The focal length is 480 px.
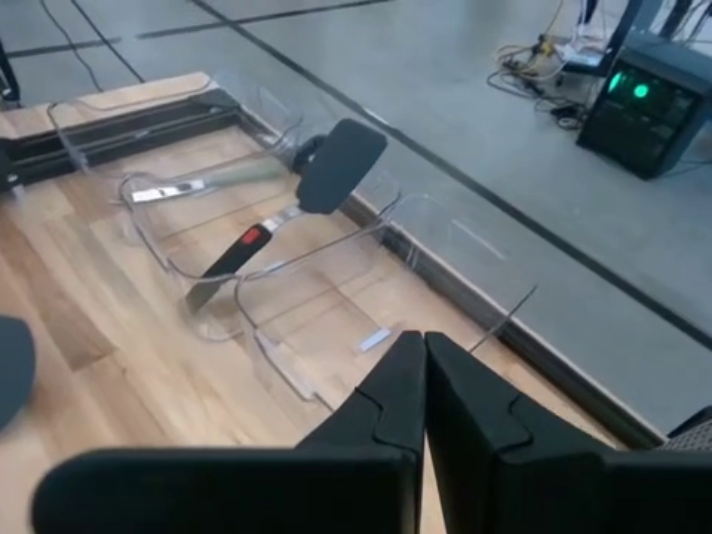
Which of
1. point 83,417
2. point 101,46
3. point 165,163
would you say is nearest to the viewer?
point 83,417

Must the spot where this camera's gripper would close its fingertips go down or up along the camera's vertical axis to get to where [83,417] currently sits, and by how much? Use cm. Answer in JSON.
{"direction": "down", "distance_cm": 10.9}

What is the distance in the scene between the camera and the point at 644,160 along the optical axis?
250.7cm

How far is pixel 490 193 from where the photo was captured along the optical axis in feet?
7.469

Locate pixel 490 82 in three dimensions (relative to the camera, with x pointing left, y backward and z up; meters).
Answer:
(-0.898, -3.182, 1.232)

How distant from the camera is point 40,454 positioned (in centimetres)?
39.5

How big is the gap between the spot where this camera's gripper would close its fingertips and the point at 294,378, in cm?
38.1

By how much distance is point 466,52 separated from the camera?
3.479 meters

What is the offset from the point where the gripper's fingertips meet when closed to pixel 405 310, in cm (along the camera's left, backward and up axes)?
(-4.2, -44.2, -3.1)

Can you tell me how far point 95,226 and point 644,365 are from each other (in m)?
1.747

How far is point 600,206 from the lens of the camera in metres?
2.305

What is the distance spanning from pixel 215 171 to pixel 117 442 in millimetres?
388

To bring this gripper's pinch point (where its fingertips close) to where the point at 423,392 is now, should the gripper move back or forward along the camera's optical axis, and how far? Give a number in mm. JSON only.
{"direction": "back", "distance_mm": 32}

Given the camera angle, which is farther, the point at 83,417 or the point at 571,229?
the point at 571,229

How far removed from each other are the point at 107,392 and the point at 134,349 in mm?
47

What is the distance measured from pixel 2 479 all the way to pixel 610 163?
9.547ft

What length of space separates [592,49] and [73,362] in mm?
3757

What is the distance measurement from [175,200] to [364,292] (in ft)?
0.897

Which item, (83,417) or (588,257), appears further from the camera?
(588,257)

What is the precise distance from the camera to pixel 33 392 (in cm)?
43.0

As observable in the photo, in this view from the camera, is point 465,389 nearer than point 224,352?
Yes

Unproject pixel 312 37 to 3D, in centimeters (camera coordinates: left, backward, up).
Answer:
(29.2, -328.0, 154.9)

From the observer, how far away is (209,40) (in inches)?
116.55

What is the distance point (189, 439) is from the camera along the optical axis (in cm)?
41.9

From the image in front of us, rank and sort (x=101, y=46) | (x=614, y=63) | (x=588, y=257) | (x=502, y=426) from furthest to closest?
1. (x=101, y=46)
2. (x=614, y=63)
3. (x=588, y=257)
4. (x=502, y=426)

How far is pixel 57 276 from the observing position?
1.708ft

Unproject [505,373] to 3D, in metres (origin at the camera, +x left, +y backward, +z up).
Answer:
(-0.159, -0.508, -0.113)
